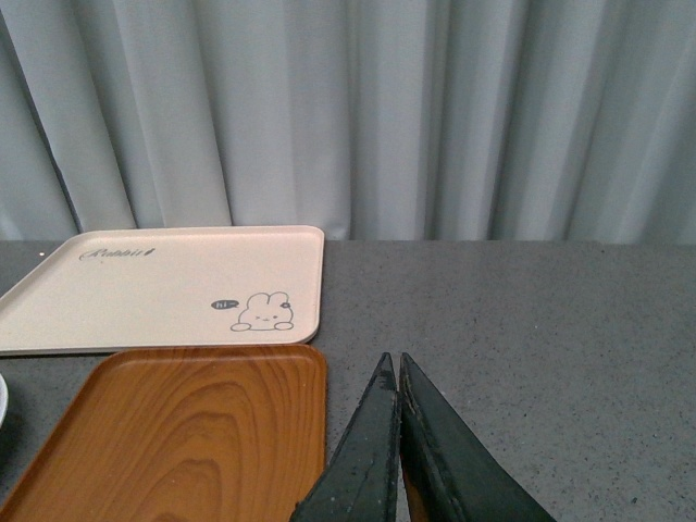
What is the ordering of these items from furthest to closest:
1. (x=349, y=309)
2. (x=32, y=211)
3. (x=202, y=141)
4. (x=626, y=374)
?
(x=32, y=211)
(x=202, y=141)
(x=349, y=309)
(x=626, y=374)

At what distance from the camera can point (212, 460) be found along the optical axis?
33.2cm

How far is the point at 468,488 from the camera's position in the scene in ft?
0.204

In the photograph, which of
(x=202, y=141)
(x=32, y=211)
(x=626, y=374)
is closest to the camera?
(x=626, y=374)

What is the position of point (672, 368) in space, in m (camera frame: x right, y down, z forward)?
(0.312, 0.099, 0.414)

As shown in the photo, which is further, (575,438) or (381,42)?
(381,42)

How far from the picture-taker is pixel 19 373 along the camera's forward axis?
42.2 centimetres

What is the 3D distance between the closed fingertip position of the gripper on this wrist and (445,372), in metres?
0.332

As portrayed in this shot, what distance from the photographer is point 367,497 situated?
60 mm

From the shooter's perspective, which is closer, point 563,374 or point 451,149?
point 563,374

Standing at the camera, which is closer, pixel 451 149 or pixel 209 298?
pixel 209 298

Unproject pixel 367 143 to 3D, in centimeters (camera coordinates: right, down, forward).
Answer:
(2.5, -17.0, 59.8)

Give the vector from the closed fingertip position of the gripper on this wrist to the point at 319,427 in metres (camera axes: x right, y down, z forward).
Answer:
(-0.032, 0.111, 0.254)

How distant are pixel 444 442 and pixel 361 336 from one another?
390 mm

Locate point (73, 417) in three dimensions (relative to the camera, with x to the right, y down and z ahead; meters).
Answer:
(-0.236, 0.130, 0.367)

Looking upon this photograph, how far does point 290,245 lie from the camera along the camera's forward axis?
2.069 ft

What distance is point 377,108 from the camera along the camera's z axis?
569 mm

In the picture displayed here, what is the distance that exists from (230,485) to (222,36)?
0.487 metres

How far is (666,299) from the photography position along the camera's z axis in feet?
1.674

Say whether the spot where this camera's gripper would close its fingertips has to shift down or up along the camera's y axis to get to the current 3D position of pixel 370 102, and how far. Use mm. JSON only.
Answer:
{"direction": "up", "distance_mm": 237}

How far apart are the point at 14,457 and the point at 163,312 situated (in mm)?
193

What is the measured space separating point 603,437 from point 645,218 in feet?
1.394

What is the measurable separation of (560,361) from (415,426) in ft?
1.329

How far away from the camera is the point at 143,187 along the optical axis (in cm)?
63.3

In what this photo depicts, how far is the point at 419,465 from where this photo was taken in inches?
2.95

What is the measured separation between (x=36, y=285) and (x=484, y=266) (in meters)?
0.586

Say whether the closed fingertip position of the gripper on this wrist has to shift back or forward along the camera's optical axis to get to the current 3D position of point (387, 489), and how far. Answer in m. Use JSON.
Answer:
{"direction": "back", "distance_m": 0.038}
